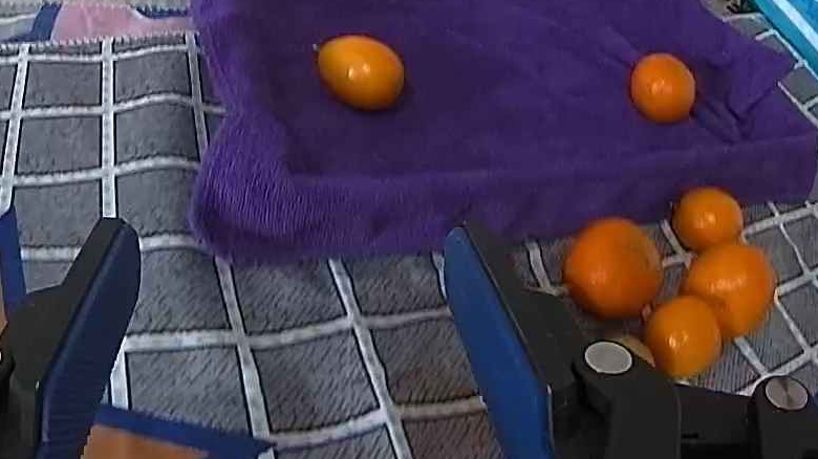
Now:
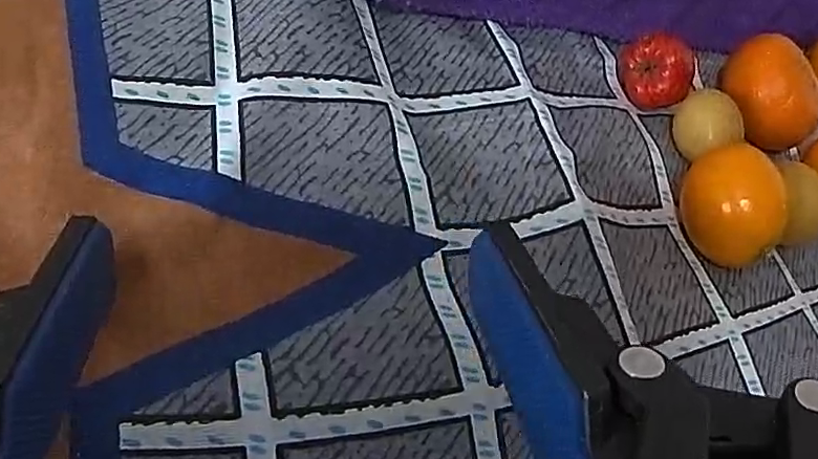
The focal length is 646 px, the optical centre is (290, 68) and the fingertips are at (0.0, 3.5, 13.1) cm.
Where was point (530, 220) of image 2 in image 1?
[345, 424]
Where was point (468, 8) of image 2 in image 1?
[310, 253]
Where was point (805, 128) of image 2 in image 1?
[640, 301]
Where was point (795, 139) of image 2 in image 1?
[633, 311]
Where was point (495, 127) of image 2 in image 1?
[323, 353]
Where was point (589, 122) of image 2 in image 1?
[410, 336]
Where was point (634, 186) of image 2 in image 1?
[453, 381]
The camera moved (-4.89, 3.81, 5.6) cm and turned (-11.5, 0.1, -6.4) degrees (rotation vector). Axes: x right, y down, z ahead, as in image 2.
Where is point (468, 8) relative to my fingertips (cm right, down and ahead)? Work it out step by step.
Match in image 1: (310, 253)
Lens distortion: small
With the camera's turn undone = (310, 253) rotated by (11.5, -0.1, 6.4) degrees = (295, 120)
Parallax in x = 295 - 468 = -173 px
Pixels from centre = 295 - 290 = 5 px
Depth = (focal length * move right - pixels from centre * move ahead) / parallax = (646 * (-4.89) - 5 * 5.6) / (-173) = (-3158.94 - 28) / (-173) = -3186.94 / (-173) = 18.4 cm
Right of the camera = (x - centre x) * depth / focal length = (468 - 290) * 18.4 / 646 = 5.1 cm
Down from the camera = (y - centre y) * depth / focal length = (8 - 68) * 18.4 / 646 = -1.7 cm
Offset = (right, down, depth) - fingertips = (5.1, -1.7, 18.4) - (0.0, 3.5, 13.1) = (5.1, -5.2, 5.3) cm
Between the fingers? no
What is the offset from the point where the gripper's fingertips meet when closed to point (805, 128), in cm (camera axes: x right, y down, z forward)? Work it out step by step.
Match in image 1: (640, 301)
Lens distortion: too large to triangulate
Estimated depth ≈ 16.6 cm
Right of the camera ≈ 17.4 cm
Down from the camera ≈ 2.0 cm
Offset = (right, down, depth) - fingertips = (17.4, 2.0, 16.6) - (0.0, 3.5, 13.1) = (17.4, -1.5, 3.5) cm
Between the fingers? no
